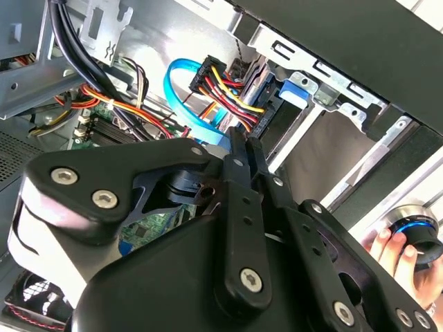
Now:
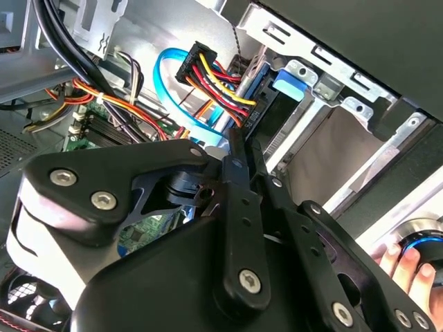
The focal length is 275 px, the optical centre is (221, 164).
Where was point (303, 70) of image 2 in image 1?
[305, 80]
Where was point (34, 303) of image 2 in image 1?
[48, 300]
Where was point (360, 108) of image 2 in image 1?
[355, 112]
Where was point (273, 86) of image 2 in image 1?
[280, 95]
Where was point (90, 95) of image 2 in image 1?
[96, 100]
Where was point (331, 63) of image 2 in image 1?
[330, 76]
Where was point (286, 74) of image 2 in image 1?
[291, 84]
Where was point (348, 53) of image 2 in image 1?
[345, 67]
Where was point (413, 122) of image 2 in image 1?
[401, 124]
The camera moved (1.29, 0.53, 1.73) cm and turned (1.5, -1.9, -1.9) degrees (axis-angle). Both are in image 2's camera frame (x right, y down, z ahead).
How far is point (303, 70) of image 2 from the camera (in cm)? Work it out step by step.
Same point in image 1: (305, 80)
Lens distortion: small
With the camera's turn undone = (305, 80) rotated by (-1.5, 1.9, 1.9) degrees = (317, 90)
Disparity in y = 90 - 70 = 20 px
Pixels from centre = 90 - 164 = -74 px
Depth = (focal length * move down - pixels from centre * move ahead) / disparity = (275 * 0.53 - (-74) * 1.73) / 20 = (145.75 - (-128.02)) / 20 = 273.77 / 20 = 13.7 cm
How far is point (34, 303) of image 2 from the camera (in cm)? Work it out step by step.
Same point in image 1: (48, 300)
Lens distortion: small
With the camera's turn undone = (48, 300) rotated by (-1.5, 1.9, 1.9) degrees = (54, 301)
Disparity in x = 54 - 34 = 20 px
Pixels from centre = 54 - 221 = -167 px
Depth = (focal length * move right - pixels from centre * move ahead) / disparity = (275 * 1.29 - (-167) * 1.73) / 20 = (354.75 - (-288.91)) / 20 = 643.66 / 20 = 32.2 cm
